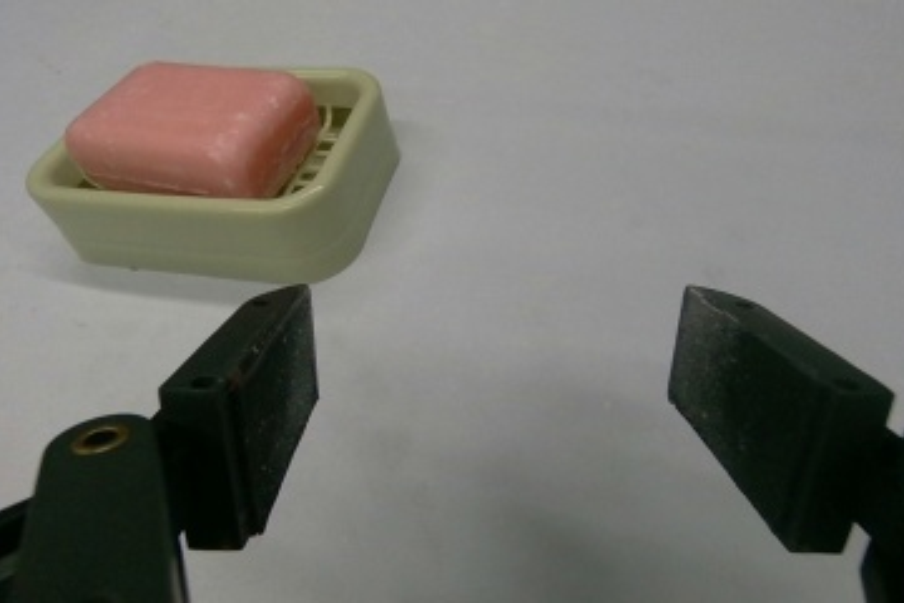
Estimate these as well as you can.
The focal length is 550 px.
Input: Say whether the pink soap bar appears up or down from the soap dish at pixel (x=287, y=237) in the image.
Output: up
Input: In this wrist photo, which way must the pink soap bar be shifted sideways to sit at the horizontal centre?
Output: right
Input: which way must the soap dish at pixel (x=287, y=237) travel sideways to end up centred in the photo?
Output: right
